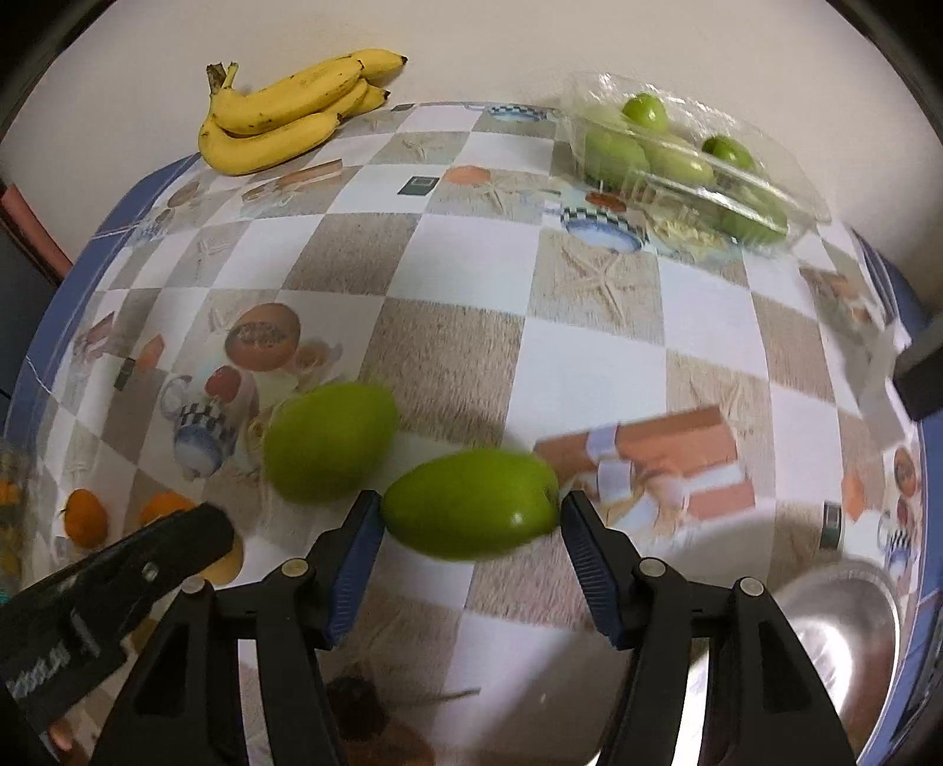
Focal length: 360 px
(1) Which way does the orange @ x=168, y=501 slide in the picture if it's pulled away from the green fruit @ x=479, y=504, left or right?
(1) left
(2) right
Solution: 1
(2) To line the green fruit @ x=479, y=504 up vertically with the orange @ x=168, y=501 in the picture, must the green fruit @ x=479, y=504 slide to the left?
(1) yes
(2) no
Solution: 1
